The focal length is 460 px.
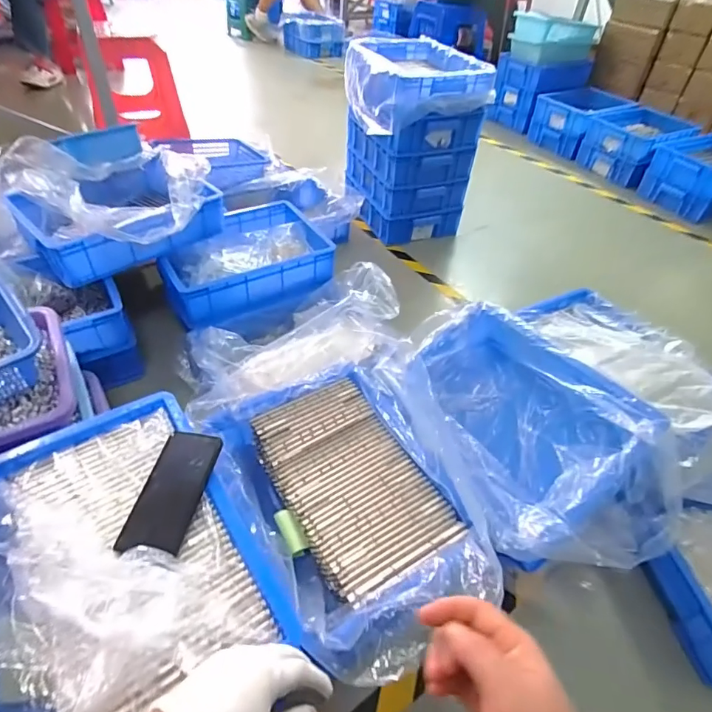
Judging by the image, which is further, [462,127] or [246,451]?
[462,127]

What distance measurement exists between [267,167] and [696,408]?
1.515 meters

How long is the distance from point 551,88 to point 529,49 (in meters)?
0.239

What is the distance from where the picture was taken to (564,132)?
225.9 cm

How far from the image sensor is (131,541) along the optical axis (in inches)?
20.98

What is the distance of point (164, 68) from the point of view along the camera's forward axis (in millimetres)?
1748

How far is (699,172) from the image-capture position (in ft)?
5.855

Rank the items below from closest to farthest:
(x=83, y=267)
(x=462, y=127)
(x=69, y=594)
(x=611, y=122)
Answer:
(x=69, y=594) → (x=83, y=267) → (x=462, y=127) → (x=611, y=122)

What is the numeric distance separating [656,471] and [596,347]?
1.006 feet

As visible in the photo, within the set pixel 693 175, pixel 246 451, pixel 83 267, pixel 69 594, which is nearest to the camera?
pixel 69 594

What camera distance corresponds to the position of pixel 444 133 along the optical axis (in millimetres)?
1382

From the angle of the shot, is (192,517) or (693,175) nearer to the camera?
(192,517)

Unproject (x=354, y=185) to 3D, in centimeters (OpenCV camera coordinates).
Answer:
(-0.7, -64.1, 172.7)

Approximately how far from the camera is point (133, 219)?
3.166 ft

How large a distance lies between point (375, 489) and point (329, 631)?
0.763 feet

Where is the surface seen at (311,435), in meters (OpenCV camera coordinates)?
(-0.078, 0.139, 0.805)

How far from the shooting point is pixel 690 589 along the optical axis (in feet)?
2.438

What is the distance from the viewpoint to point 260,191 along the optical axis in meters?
1.671

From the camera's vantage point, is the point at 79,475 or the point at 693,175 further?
the point at 693,175

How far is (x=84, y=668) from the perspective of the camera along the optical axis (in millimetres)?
435

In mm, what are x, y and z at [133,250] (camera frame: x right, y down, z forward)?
(-515, -245, 1062)

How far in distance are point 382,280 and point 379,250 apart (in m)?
0.596

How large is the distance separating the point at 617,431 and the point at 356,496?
44.4cm
